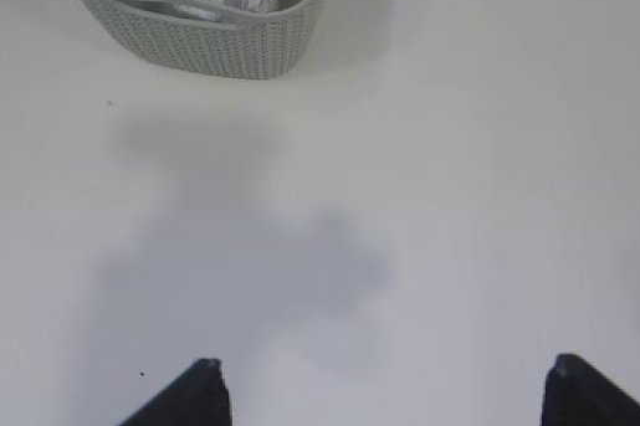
Q: camera to the basket near (247, 45) distance pls
[A] 0.198m [B] 0.369m
A: B
Q: The basket near (247, 45) - right of the hand or not?
[A] No [B] Yes
A: A
Q: What's the image-vertical offset of the basket near (247, 45) from the gripper's line in the wrist camera?
[A] up 0.031m [B] down 0.031m
A: A
